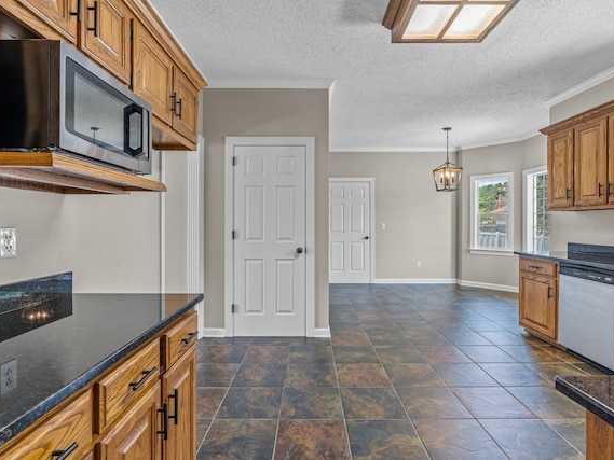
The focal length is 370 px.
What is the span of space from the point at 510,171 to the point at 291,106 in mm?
4489

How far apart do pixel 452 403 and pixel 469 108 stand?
3728 millimetres

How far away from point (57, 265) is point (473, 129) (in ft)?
19.0

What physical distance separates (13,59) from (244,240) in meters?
2.87

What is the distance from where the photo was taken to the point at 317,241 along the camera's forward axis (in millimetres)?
3822

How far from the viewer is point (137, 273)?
275cm

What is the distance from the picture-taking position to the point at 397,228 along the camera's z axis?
723 centimetres

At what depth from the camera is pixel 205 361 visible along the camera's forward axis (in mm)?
3189

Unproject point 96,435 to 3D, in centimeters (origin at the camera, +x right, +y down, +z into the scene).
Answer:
(-53, 52, 94)

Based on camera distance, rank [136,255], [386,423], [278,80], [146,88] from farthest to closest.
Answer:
[278,80]
[136,255]
[386,423]
[146,88]

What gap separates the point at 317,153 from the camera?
382 centimetres

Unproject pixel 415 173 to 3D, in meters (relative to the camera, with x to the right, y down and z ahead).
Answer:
(2.12, -1.09, 7.21)

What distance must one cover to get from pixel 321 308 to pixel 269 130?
1923 mm

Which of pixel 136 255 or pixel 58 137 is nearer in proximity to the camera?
pixel 58 137

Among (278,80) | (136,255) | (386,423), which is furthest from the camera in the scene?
(278,80)

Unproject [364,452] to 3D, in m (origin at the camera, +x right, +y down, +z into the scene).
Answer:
(0.30, 1.17, 1.94)

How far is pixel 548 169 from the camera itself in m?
4.09

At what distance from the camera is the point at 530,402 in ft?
8.13

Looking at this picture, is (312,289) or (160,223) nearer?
(160,223)

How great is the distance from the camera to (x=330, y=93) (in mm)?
4059

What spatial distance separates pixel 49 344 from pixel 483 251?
684 cm

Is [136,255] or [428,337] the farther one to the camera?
[428,337]

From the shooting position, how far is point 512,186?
637 centimetres
